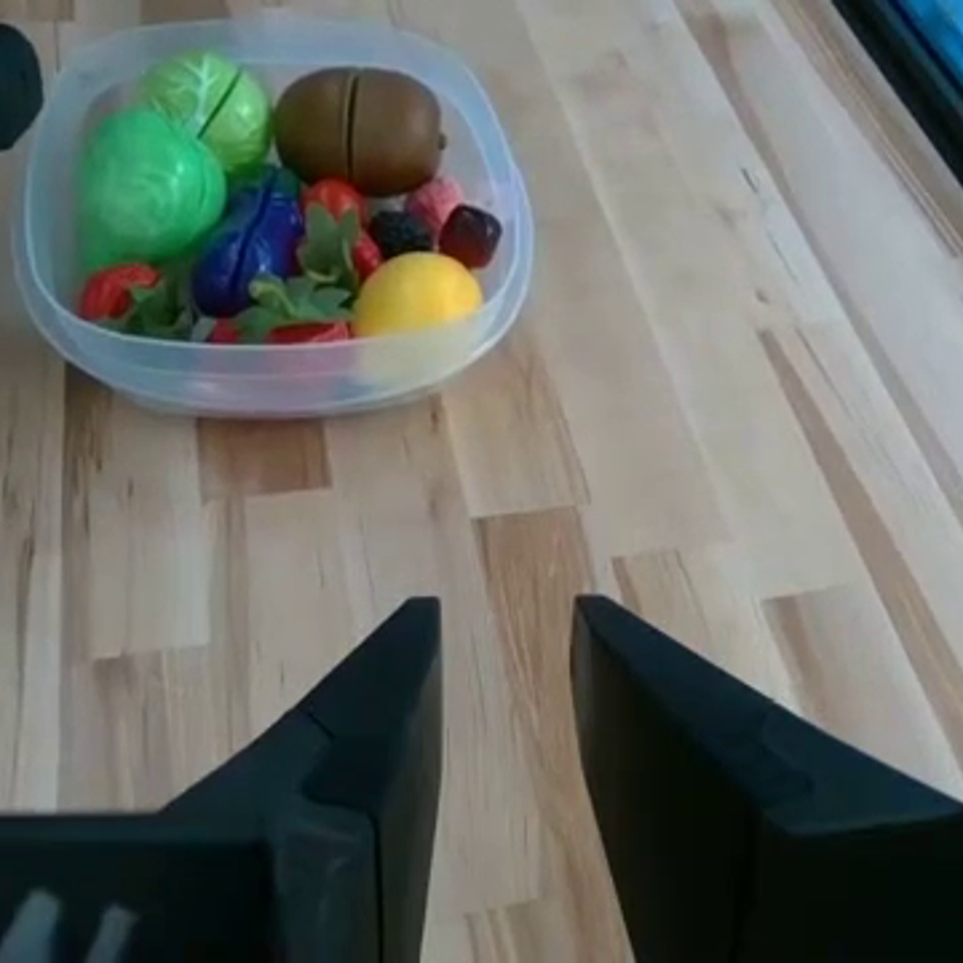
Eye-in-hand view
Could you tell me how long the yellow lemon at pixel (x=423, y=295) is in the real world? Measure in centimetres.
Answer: Approximately 4.0 cm.
